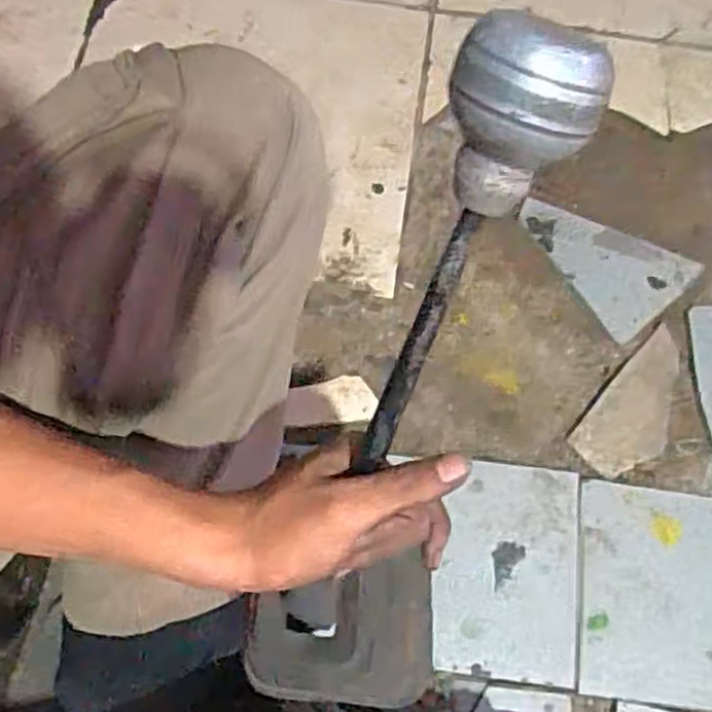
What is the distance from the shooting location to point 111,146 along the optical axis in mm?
355

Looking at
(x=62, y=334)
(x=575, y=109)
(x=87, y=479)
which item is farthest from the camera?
(x=62, y=334)

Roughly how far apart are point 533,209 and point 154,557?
0.604 meters

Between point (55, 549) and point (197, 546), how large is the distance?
0.222ft

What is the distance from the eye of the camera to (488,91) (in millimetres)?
226

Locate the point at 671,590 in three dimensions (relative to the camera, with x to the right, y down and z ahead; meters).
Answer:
(0.282, 0.209, 0.688)

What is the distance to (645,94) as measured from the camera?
2.877ft

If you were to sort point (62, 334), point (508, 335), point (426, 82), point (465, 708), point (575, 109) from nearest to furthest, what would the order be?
point (575, 109) < point (62, 334) < point (465, 708) < point (508, 335) < point (426, 82)

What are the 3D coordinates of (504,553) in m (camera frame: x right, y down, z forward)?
(0.135, 0.178, 0.696)

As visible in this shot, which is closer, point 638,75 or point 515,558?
point 515,558

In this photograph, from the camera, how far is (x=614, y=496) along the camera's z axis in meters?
0.718

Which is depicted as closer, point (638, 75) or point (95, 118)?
point (95, 118)

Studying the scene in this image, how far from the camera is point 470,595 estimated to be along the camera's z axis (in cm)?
68.5

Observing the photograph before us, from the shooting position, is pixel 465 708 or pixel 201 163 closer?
pixel 201 163

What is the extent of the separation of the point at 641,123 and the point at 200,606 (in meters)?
0.700

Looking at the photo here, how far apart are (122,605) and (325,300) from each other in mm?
366

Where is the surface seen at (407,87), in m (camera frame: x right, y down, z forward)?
(0.059, -0.306, 0.877)

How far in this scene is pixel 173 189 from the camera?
35.7cm

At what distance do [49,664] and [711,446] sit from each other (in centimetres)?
63.6

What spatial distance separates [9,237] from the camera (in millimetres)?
365

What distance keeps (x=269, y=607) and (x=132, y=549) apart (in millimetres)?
83

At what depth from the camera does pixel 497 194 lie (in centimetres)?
25.2

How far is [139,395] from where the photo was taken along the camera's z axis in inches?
15.73
